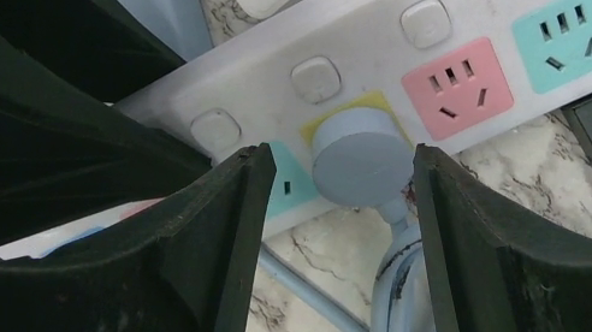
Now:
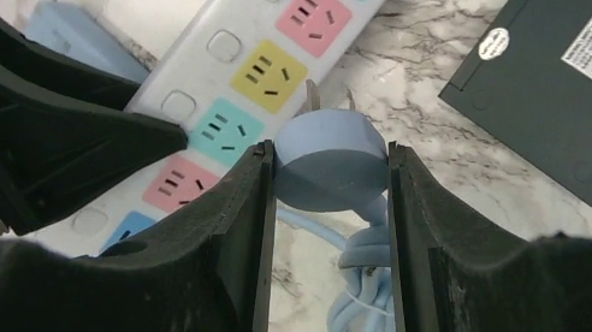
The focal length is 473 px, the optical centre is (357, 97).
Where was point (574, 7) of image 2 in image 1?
out of view
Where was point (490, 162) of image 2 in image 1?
out of view
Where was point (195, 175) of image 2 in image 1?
hidden
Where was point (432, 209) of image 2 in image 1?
on the gripper
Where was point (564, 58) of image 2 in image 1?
out of view
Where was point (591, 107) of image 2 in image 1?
out of view
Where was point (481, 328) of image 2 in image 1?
on the gripper
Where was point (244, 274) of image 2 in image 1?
on the gripper
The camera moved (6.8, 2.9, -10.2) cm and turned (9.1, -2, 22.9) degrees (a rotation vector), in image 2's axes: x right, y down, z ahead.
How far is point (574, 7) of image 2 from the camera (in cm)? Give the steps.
In image 1: out of view, so can't triangulate
Estimated depth ~ 24.9 cm
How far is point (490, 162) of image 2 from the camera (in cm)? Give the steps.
In image 1: out of view, so can't triangulate
Estimated depth ~ 28.1 cm
